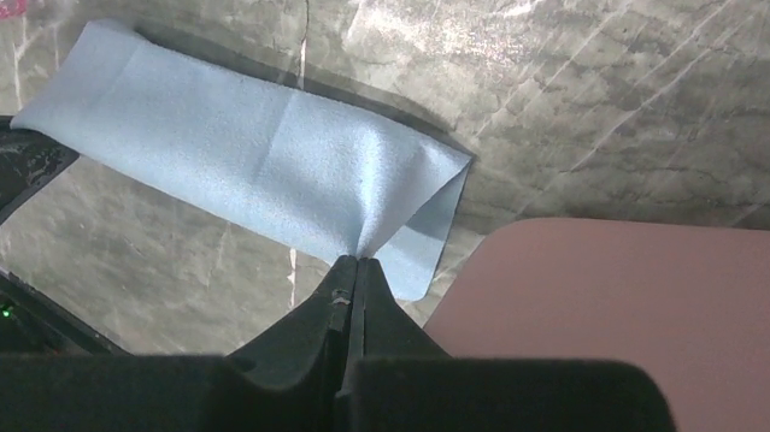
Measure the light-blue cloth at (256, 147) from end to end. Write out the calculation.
Actual size ≈ 14.2 cm
Edges: (64, 63), (448, 232)
Size in pixels = √((448 - 64)² + (232 - 63)²) = 420 px
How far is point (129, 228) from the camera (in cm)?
27.4
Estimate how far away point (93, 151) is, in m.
0.169
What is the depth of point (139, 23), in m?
0.189
